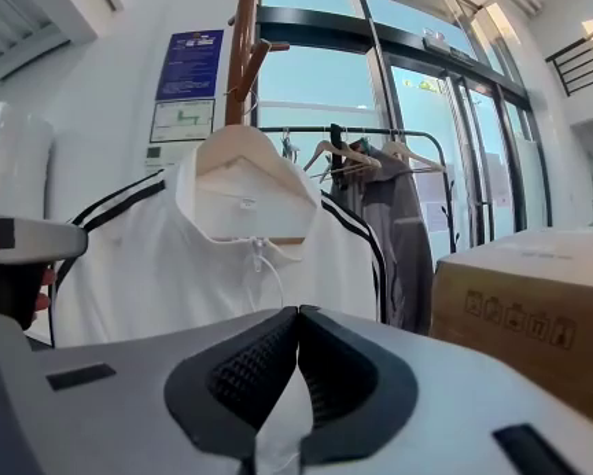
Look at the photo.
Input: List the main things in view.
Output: There is a white top on a wooden hanger, a wooden stand, a clothes rail with dark garments, a cardboard box, wall signs, large glass windows and doors, and a gripper.
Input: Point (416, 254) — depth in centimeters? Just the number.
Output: 68.0
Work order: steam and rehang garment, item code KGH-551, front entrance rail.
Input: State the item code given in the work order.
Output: KGH-551
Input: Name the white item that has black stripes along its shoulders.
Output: A zip-up jacket
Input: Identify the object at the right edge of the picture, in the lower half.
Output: It is a brown cardboard box with handling symbols printed on its side.
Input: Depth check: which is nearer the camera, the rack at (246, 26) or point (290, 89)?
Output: rack at (246, 26)
